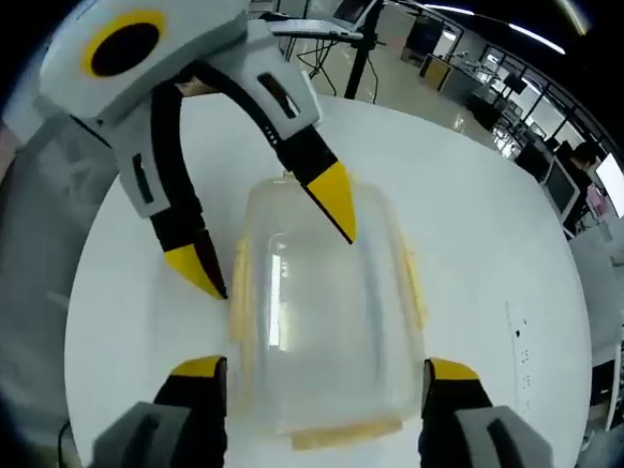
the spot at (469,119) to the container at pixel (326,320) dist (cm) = 413
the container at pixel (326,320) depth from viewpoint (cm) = 18
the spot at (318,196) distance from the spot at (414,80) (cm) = 454
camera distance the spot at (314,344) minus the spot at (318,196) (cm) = 6
